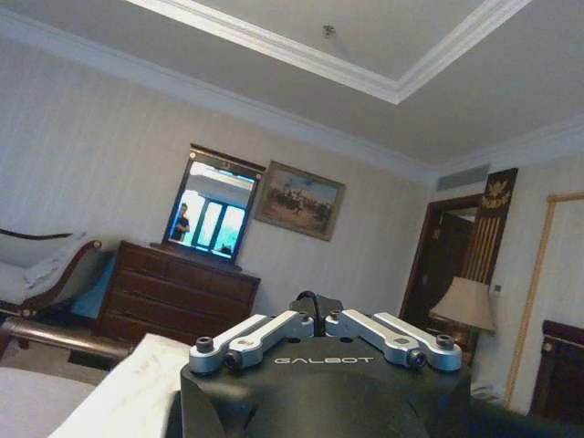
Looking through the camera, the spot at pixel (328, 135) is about 3.73 m away.
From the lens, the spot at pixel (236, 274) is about 3.01 m away.
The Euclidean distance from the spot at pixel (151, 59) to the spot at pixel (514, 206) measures 3.30 m.
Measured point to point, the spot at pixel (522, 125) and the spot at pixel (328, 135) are 1.73 m apart.
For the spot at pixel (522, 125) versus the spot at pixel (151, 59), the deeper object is the spot at pixel (151, 59).
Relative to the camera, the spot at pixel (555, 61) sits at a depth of 1.97 m.
